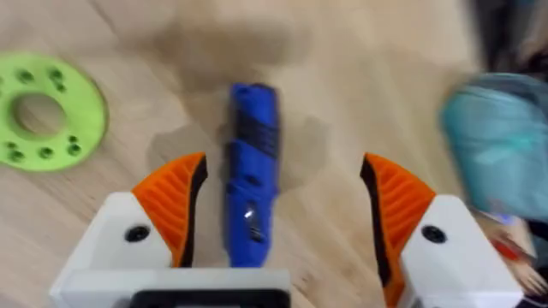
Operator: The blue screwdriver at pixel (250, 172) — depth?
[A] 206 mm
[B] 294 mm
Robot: B
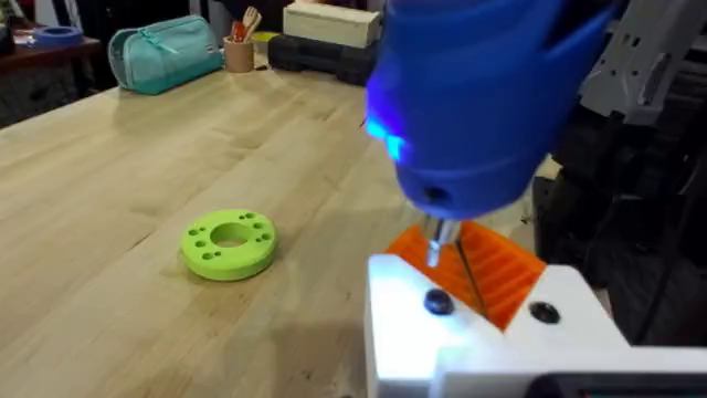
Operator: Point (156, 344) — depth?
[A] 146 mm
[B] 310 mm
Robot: B
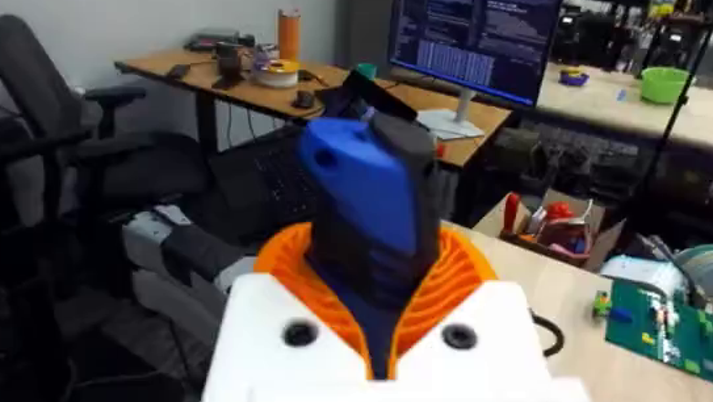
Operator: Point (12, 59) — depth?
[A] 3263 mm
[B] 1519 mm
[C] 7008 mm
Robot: B
